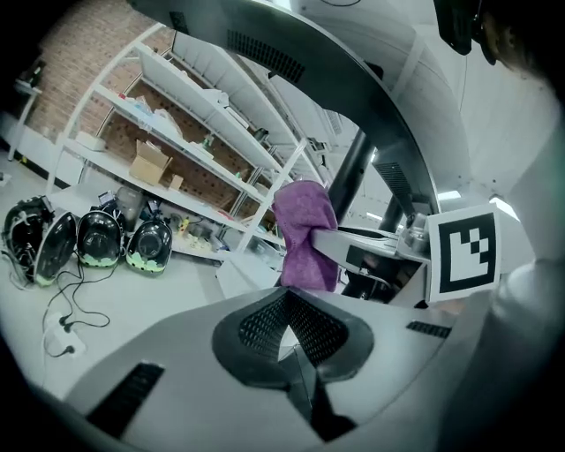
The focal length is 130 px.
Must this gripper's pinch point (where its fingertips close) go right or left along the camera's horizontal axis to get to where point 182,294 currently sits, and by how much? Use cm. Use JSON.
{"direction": "left", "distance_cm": 78.4}

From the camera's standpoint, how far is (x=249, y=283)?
1019mm

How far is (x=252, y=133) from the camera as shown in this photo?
1.651 meters

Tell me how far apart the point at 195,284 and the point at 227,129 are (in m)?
1.587

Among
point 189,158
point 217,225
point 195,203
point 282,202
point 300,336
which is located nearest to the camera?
point 300,336

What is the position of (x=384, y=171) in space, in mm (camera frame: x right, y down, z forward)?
(164, -81, 179)

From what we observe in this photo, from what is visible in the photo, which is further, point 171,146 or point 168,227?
point 171,146

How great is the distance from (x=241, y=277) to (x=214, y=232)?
1.069 meters

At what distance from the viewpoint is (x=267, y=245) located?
2058mm

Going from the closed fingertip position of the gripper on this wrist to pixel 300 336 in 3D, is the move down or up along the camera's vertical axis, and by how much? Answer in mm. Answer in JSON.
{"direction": "down", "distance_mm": 37}

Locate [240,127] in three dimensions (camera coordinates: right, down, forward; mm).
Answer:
(-397, -871, 1050)

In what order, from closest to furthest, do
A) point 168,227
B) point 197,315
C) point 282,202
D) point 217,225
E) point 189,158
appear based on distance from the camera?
point 197,315, point 282,202, point 168,227, point 189,158, point 217,225

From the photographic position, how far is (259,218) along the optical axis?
162.2cm

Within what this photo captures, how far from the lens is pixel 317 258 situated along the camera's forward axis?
162 millimetres

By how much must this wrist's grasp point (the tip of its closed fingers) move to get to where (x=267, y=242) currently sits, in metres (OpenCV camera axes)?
(-0.285, 0.293, 2.088)

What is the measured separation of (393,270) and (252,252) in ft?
7.137

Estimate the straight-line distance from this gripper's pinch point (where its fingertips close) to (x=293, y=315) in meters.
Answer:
0.028

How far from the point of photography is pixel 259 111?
4.258 feet

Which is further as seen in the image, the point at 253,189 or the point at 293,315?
the point at 253,189

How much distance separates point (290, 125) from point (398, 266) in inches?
105.83

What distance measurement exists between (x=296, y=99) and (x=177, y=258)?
2.636 metres

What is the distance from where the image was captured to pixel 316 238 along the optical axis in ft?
0.530

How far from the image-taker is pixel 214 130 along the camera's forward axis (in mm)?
1346

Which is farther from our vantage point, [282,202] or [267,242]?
[267,242]

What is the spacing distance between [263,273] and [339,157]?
269.7 cm

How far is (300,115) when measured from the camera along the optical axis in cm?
188.2

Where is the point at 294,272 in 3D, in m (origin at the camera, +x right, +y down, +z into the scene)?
(0.012, 0.059, 0.148)
